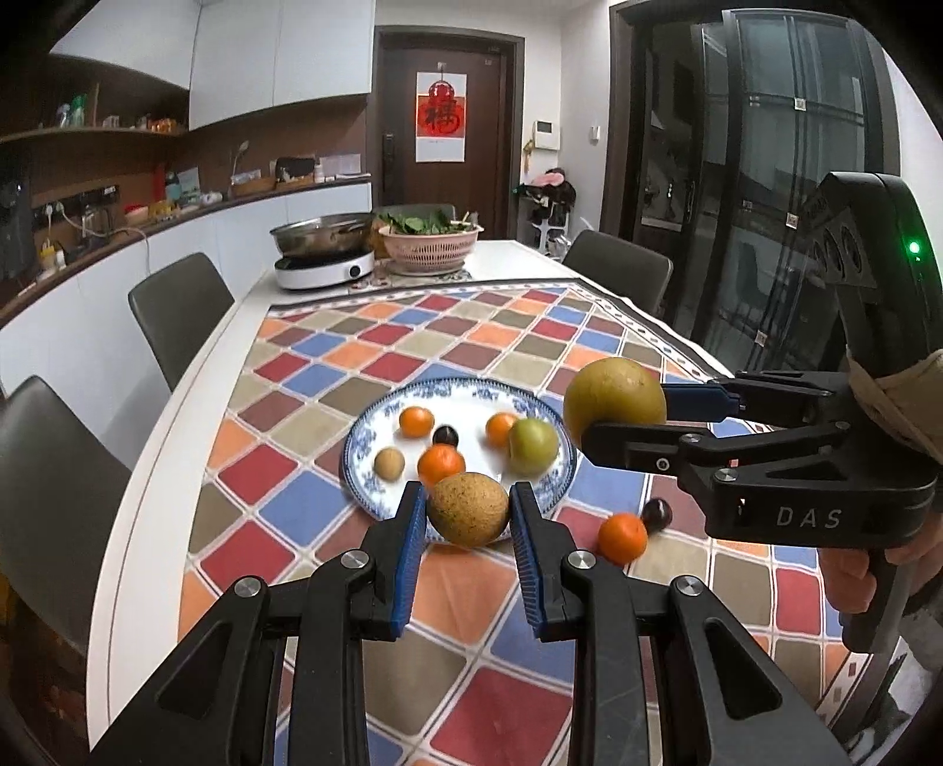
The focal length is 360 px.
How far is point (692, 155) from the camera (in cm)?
115.2
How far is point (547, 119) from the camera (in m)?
1.835
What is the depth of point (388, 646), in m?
0.194
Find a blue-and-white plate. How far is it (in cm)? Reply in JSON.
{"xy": [360, 436], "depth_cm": 34.4}
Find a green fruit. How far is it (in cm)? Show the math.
Location: (532, 445)
Edge pixels: (507, 448), (561, 448)
Size in the image = 561 - 507 = 54 px
Actual size ≈ 4.8 cm
Distance = focal length · actual size / size in the image = 360 · 4.8 / 54 = 32.0 cm
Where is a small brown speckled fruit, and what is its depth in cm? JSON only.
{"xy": [467, 510], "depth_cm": 10.8}
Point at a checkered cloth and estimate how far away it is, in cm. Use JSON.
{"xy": [330, 366], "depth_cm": 47.6}
